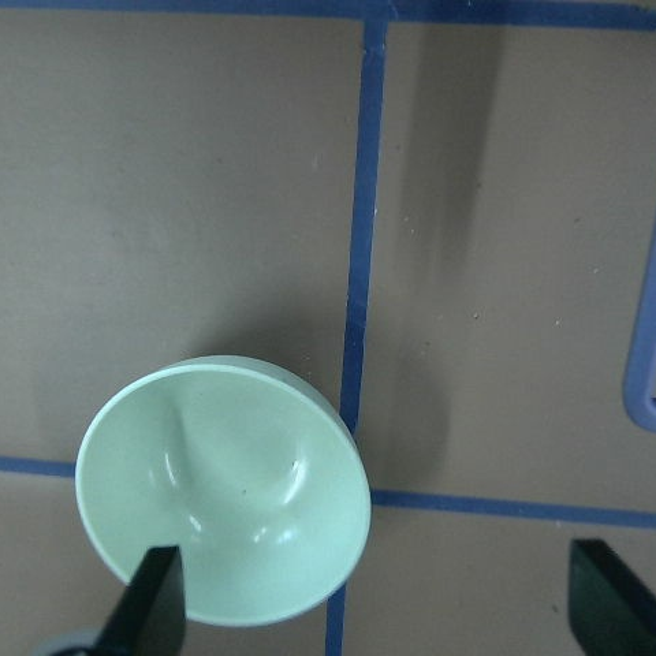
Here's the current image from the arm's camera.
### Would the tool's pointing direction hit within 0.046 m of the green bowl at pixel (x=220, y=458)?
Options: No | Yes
No

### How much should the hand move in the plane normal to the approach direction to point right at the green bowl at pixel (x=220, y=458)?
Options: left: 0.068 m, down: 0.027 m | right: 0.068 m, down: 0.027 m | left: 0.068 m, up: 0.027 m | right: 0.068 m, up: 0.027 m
left: 0.068 m, down: 0.027 m

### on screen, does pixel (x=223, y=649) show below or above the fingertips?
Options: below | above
below

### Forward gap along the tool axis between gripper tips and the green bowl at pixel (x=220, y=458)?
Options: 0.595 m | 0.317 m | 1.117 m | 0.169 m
0.169 m

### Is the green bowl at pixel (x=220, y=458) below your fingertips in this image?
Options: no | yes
no

